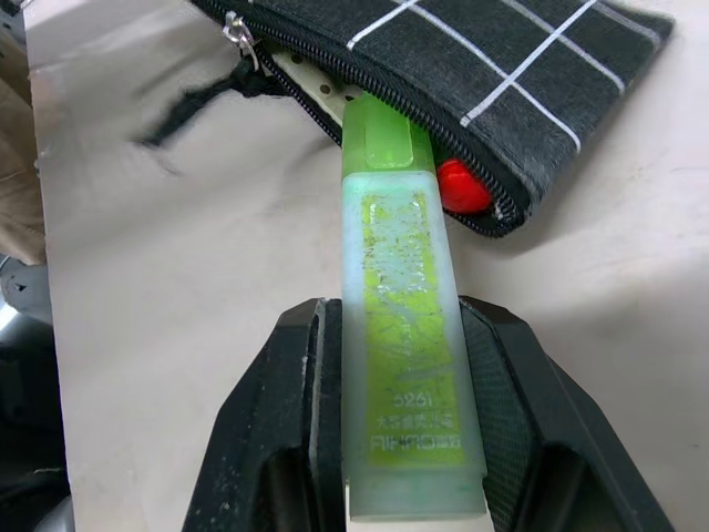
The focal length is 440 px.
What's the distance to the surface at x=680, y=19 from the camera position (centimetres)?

17.6 centimetres.

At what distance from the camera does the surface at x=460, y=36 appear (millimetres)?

139 millimetres.

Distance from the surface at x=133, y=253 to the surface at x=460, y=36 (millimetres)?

165 millimetres.

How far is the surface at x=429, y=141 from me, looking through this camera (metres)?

0.123 metres.

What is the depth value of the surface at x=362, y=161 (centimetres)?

11.3 centimetres.

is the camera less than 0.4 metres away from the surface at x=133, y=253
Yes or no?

Yes.

